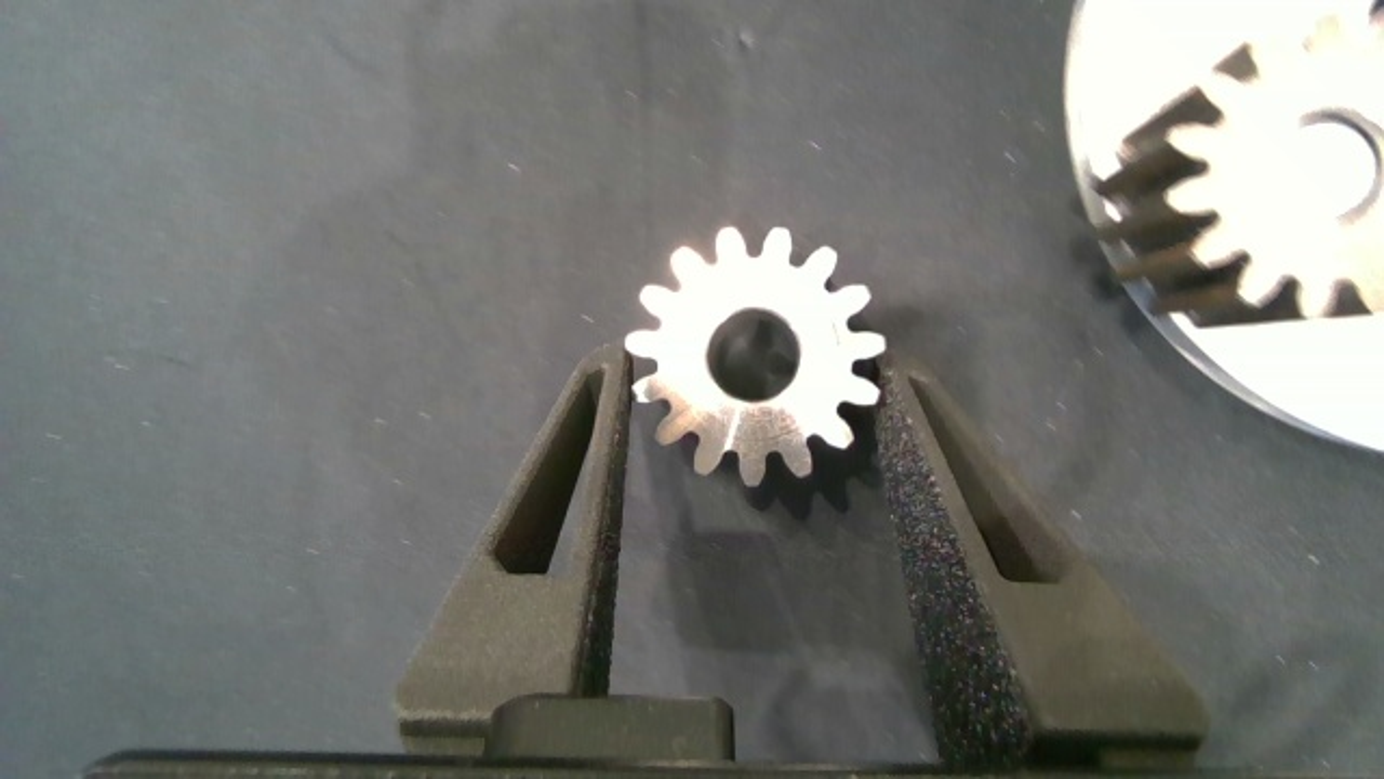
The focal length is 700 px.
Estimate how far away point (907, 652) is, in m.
0.140
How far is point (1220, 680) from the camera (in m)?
0.134
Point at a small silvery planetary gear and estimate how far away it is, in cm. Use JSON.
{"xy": [751, 310], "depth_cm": 11.8}
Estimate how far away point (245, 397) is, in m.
0.153
